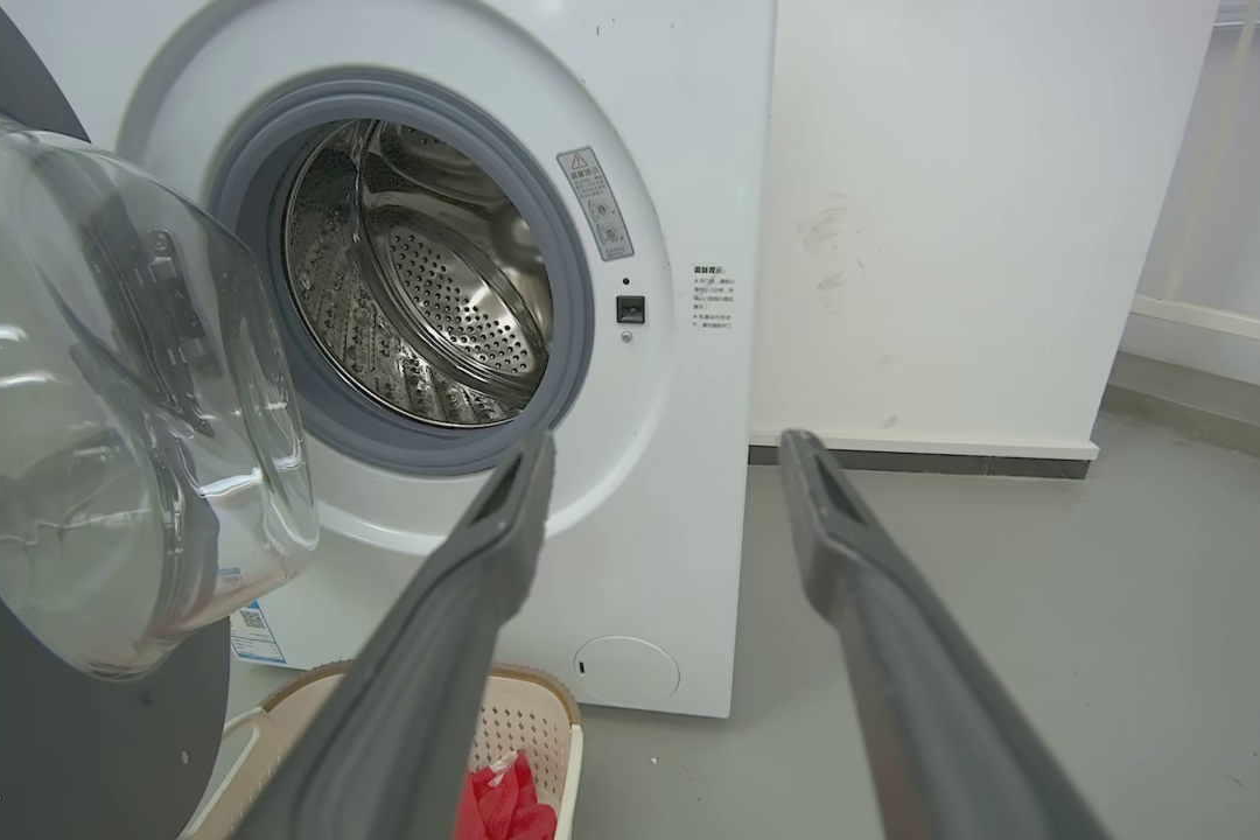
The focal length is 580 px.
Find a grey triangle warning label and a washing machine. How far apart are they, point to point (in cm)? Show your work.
Grey triangle warning label: pixel (580, 161), depth ≈ 41.2 cm
Washing machine: pixel (470, 120), depth ≈ 40.7 cm
Gap in the image plane ≈ 8.2 cm
Depth gap = 41.2 - 40.7 = 0.5 cm
Distance = sqrt(gap in the image plane^2 + depth gap^2) = sqrt(8.2^2 + 0.5^2) = 8.2 cm
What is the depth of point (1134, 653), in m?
0.726
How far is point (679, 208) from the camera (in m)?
0.399
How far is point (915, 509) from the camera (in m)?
1.024
